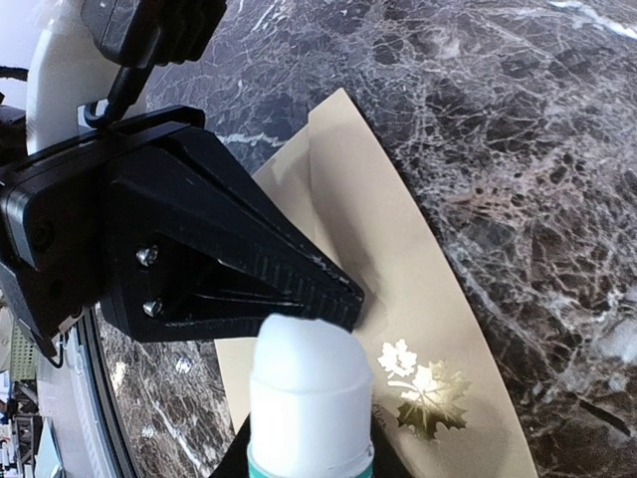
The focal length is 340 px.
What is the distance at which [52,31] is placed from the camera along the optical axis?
0.201 ft

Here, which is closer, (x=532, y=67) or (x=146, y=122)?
(x=532, y=67)

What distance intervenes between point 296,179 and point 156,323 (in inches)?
3.08

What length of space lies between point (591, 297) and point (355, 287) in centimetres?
6.6

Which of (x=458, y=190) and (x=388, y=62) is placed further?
(x=388, y=62)

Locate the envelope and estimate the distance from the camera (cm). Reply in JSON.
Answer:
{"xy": [368, 200], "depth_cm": 11.3}

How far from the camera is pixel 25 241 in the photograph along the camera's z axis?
61 mm

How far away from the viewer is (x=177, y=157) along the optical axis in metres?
0.10

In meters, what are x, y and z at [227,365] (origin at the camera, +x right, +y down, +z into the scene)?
(-0.036, 0.056, 0.142)

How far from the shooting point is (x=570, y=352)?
0.06m

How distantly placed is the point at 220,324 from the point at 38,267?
58mm

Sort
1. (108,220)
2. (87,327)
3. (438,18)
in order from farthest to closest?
1. (87,327)
2. (438,18)
3. (108,220)

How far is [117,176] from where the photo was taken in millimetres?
76

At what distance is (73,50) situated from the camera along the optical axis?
2.74 inches

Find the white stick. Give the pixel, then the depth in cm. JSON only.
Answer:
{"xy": [304, 363], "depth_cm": 4.8}

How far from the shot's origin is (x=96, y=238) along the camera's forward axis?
8.8 cm

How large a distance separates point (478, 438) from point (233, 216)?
0.09 meters

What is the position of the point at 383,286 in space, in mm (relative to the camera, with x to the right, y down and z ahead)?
(23, 14, 102)

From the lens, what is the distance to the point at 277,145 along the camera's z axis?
0.16m
